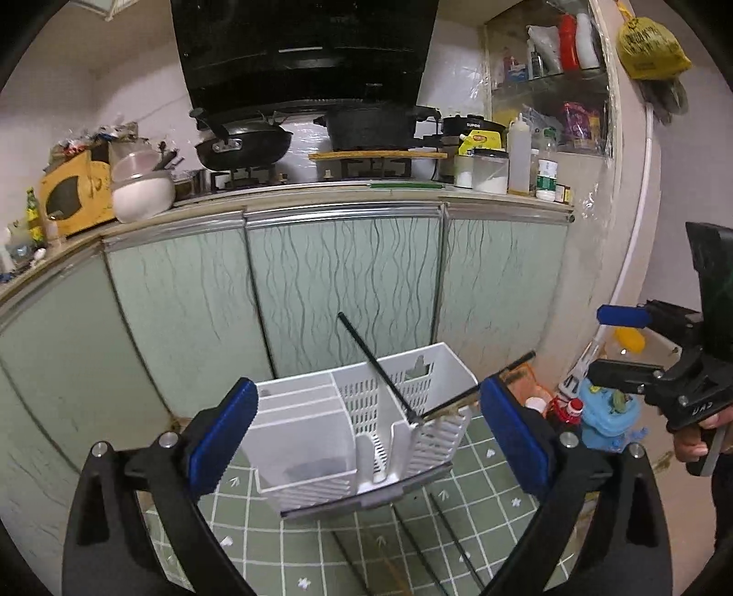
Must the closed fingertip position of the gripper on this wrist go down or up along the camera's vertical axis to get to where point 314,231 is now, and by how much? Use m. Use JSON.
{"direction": "up", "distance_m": 0.194}

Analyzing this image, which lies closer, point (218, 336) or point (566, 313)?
point (218, 336)

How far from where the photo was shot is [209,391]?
75.6 cm

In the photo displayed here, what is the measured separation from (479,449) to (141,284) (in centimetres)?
84.1

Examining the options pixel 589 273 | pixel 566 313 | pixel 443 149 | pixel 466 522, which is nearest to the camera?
pixel 466 522

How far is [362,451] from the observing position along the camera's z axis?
0.794ft

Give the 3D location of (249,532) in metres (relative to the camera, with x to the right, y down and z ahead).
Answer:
(-0.149, 0.289, 0.246)

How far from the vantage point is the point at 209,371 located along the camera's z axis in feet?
2.36

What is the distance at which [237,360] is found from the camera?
71.3cm

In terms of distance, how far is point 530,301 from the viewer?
0.76m

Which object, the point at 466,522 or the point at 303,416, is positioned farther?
the point at 466,522

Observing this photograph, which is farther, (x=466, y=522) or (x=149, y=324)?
(x=149, y=324)

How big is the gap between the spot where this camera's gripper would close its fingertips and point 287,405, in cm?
13.8

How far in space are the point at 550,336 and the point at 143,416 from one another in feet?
4.46

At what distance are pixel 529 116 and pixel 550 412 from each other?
1.04m

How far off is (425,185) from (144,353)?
941 mm

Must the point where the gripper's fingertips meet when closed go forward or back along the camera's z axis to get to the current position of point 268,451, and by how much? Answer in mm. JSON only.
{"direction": "forward", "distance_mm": 97}

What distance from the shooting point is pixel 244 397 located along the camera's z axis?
9.6cm

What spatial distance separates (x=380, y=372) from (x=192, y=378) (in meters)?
0.72

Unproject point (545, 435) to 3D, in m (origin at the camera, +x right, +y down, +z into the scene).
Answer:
(0.055, 0.040, 0.068)

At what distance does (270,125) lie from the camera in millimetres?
663

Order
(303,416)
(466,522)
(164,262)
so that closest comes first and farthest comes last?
(303,416)
(466,522)
(164,262)

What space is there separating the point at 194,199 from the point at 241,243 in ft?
0.69

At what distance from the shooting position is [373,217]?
595 millimetres

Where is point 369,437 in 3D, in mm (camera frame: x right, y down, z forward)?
(3, 118, 233)

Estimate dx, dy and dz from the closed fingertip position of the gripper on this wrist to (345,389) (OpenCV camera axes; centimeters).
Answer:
(-2.3, 5.6, 16.5)

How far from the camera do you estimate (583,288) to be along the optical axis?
650 mm
